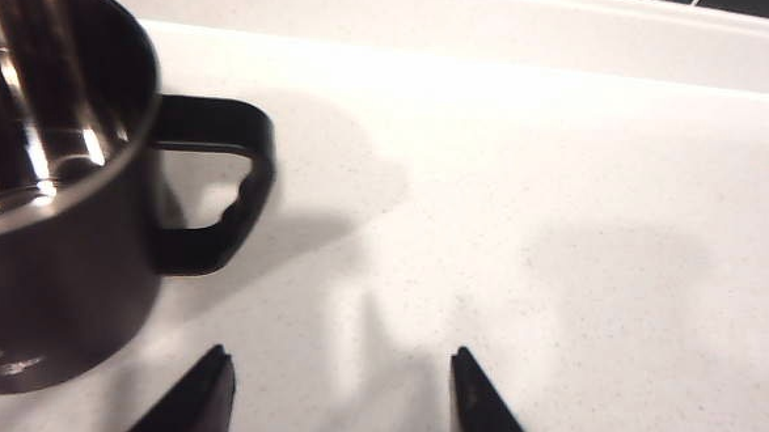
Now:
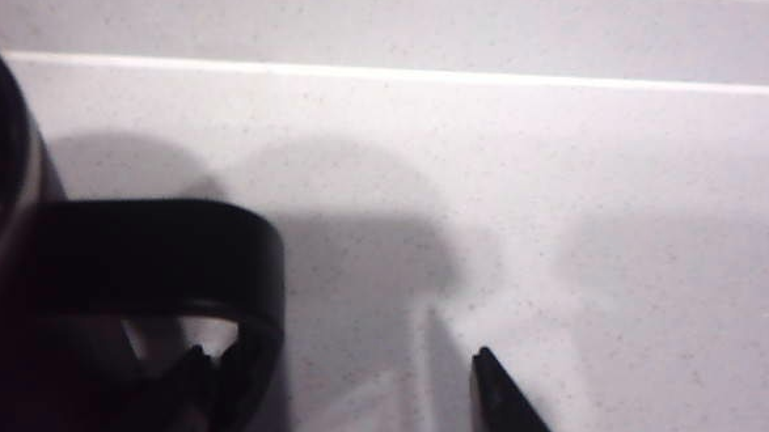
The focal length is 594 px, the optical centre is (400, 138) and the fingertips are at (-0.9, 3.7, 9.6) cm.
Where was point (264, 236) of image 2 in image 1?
[264, 125]
